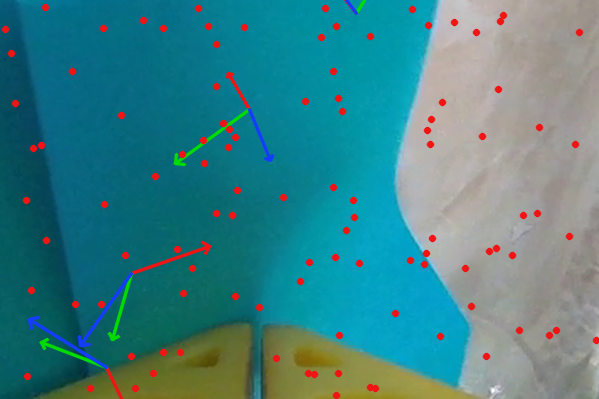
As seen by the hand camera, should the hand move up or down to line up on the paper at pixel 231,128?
Up.
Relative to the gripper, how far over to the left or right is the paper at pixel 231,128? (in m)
0.003 metres left.
